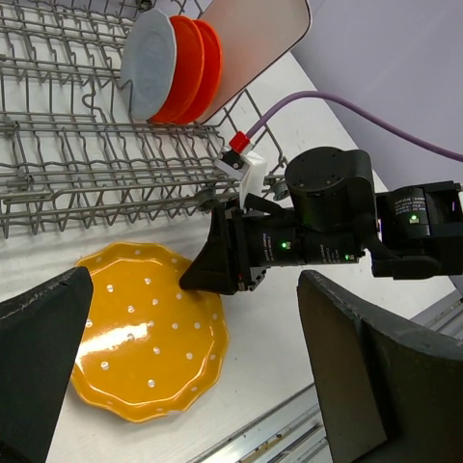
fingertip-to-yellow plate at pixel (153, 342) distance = 288 millimetres.
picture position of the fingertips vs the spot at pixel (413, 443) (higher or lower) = Higher.
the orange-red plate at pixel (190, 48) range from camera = 506 millimetres.
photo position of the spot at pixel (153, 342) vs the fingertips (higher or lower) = Lower.
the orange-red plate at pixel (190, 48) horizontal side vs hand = Left.
